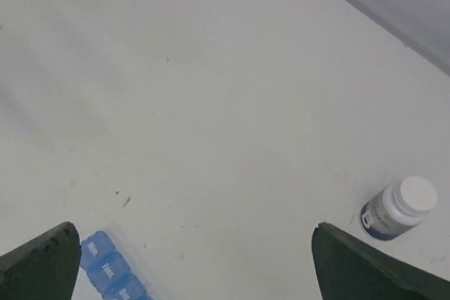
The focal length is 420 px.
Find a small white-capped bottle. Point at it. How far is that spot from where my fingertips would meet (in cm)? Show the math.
Where the fingertips would meet: pixel (196, 232), depth: about 14.9 cm
Small white-capped bottle: pixel (401, 206), depth: about 41.4 cm
Forward = object depth - fingertip depth = 41.4 - 14.9 = 26.5 cm
Right of the fingertips: about 20.3 cm
Down from the fingertips: about 0.7 cm
Total distance = sqrt(forward^2 + right^2 + down^2) = sqrt(26.5^2 + 20.3^2 + 0.7^2) = 33.4 cm
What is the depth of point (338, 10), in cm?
63.6
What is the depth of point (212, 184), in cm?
49.4
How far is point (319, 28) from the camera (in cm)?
61.6
